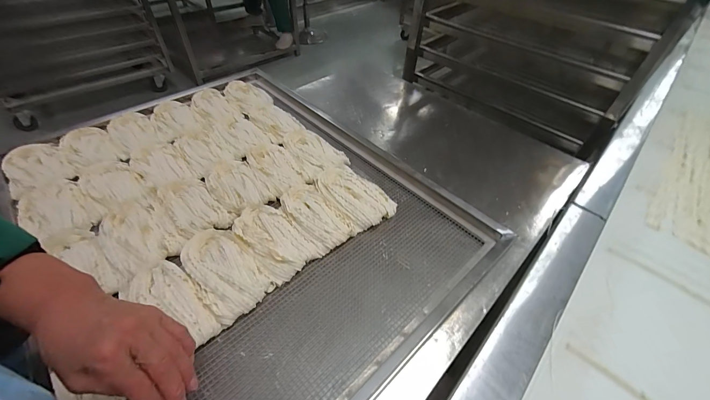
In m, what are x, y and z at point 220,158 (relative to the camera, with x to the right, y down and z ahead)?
(-0.267, -0.081, 0.604)

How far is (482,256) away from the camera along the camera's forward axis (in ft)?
1.546

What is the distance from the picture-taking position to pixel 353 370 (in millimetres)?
381

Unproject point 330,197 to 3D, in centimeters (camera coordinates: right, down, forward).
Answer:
(-4.3, -0.5, 54.0)

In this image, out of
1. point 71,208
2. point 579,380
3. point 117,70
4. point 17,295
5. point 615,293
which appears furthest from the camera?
point 117,70

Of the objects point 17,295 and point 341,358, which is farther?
point 341,358

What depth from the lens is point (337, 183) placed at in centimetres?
57.5

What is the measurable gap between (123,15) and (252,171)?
2216 mm

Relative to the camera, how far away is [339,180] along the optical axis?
22.95 inches

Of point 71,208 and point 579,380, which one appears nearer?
point 579,380

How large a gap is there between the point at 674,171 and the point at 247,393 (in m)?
0.853

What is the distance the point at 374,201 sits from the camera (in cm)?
53.4

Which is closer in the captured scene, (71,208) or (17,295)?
(17,295)

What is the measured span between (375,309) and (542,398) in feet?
0.700

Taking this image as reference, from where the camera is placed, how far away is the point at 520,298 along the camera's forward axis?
1.382ft

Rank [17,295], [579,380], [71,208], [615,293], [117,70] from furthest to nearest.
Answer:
[117,70] → [71,208] → [615,293] → [579,380] → [17,295]

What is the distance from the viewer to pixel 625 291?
1.420 feet

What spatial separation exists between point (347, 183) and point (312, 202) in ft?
0.263

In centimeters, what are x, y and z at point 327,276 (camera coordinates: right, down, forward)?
(-4.2, 11.5, 46.0)

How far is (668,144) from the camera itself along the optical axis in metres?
0.664

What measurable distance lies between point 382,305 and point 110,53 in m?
2.596

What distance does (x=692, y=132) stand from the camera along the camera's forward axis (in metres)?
0.704

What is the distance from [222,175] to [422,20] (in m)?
0.798
